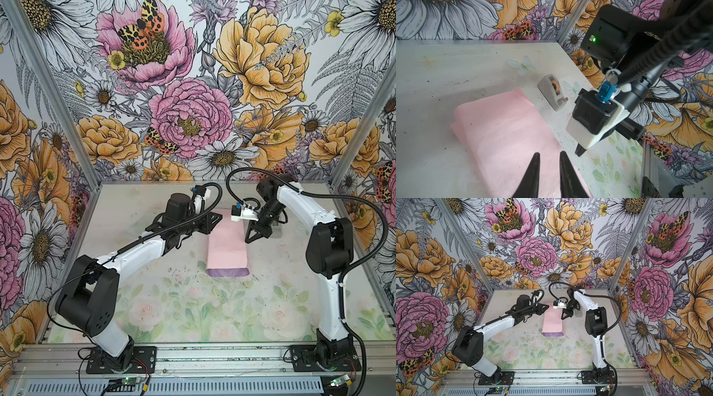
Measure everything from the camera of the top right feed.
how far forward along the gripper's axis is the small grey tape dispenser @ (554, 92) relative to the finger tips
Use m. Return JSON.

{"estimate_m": 0.283}

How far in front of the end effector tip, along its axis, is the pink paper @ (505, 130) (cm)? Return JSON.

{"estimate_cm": 9.3}

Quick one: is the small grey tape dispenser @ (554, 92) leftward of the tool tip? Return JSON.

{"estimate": false}

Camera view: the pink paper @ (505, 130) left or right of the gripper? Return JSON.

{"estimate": "left"}

